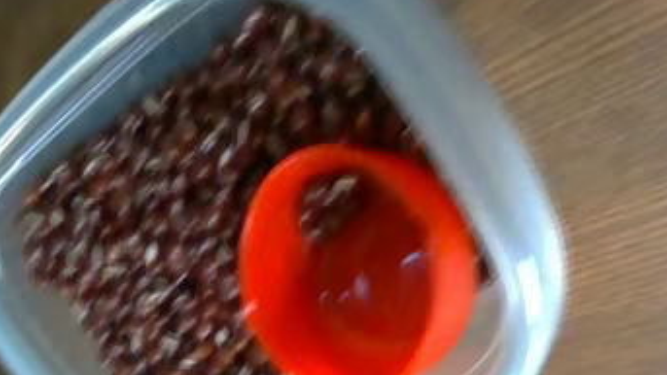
By my estimate, pixel 32,274 is 0.19 m from the camera.
By my estimate, pixel 187,127 is 0.17 m from the camera.
By my estimate, pixel 240,34 is 0.15 m from the camera.
